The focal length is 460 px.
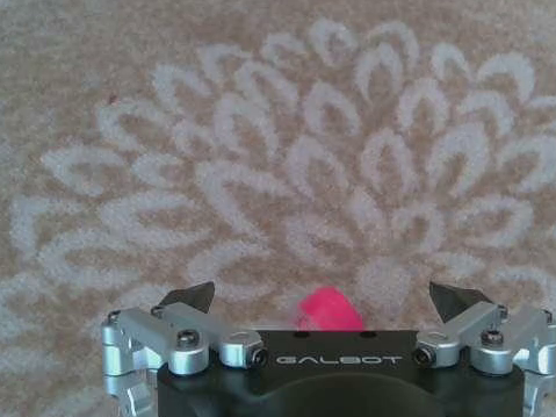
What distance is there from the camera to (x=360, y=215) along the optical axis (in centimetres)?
27.4

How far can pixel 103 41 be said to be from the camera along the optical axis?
347 millimetres

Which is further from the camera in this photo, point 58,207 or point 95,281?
point 58,207

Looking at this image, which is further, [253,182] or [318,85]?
[318,85]

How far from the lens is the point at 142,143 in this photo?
0.979 ft

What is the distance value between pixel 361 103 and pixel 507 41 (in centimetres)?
15.0

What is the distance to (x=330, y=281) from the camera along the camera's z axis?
25.3cm

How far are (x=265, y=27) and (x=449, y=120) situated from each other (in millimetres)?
162

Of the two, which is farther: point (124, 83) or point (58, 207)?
point (124, 83)

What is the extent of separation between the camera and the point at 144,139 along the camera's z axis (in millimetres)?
300

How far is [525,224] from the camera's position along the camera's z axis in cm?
27.3

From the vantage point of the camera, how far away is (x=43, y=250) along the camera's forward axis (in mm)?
260

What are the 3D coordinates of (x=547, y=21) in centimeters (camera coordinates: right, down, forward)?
(23.4, -16.2, 37.3)

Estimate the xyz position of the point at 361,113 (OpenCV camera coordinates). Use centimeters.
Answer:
(5.9, -6.7, 31.5)

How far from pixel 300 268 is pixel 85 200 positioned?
0.441 ft

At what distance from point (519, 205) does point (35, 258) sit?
0.289 m

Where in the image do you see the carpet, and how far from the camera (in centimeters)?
(307, 79), 33.1 centimeters

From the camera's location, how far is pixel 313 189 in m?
0.283
